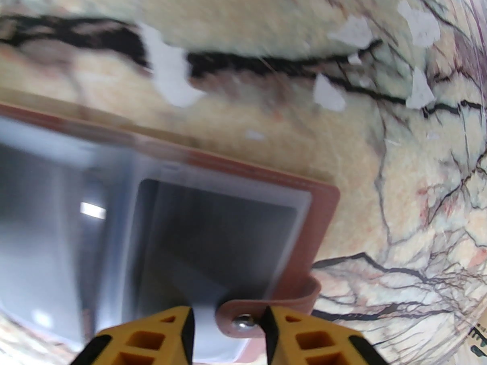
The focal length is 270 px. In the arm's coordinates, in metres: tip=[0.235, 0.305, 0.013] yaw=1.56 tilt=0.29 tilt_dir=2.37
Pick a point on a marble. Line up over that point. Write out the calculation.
Marble: pixel (331, 68)
Spot straight below the gripper: (238, 297)
Error right in the picture ≈ 0.040 m
Error up in the picture ≈ 0.080 m
Picture right, in the arm's axes = (cos(yaw), sin(yaw)) = (cos(1.56), sin(1.56)) = (0.011, 1.000)
Picture up, in the arm's axes = (-sin(yaw), cos(yaw)) = (-1.000, 0.011)
Move = error right × picture right + error up × picture up = 0.040 × (0.011, 1.000) + 0.080 × (-1.000, 0.011) = (-0.080, 0.041) m
New position = tip + move = (0.235, 0.305) + (-0.080, 0.041) = (0.155, 0.346) m
Length of the move = √((-0.080)² + 0.041²) = 0.090 m
Lined up already (within 0.02 m)? 0.090 ≥ 0.02, so no
